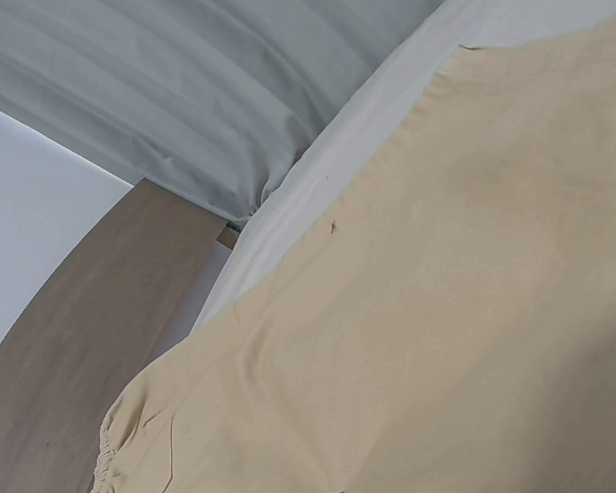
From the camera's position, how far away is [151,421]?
30.0 cm

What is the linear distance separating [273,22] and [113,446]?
3.535ft

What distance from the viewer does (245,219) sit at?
53.89 inches

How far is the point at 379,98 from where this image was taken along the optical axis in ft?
1.474

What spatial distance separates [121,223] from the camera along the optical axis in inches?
45.61

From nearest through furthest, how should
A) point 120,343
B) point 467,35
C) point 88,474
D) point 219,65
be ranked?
point 467,35 < point 88,474 < point 120,343 < point 219,65

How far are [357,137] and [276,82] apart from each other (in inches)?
30.21

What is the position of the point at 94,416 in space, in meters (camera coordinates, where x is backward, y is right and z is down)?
(-0.732, -0.571, 0.403)

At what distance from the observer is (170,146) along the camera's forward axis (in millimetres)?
1258

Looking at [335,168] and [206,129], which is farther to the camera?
[206,129]

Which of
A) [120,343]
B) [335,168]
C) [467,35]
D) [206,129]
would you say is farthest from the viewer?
[206,129]

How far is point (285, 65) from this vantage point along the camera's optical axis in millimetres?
1035

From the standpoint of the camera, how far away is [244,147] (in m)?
1.200

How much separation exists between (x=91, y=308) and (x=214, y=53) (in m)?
0.834

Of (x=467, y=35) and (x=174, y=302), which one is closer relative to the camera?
(x=467, y=35)

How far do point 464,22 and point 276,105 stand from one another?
808 millimetres

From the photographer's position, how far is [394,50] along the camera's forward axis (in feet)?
2.990

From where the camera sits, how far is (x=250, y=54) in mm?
1016

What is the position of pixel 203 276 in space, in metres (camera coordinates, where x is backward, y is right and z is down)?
(-1.204, -0.378, 0.098)

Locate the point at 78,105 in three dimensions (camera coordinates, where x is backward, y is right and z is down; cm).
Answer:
(-117.6, -88.1, -57.3)

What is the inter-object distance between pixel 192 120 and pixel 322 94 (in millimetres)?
462

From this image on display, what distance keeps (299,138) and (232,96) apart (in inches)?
10.09
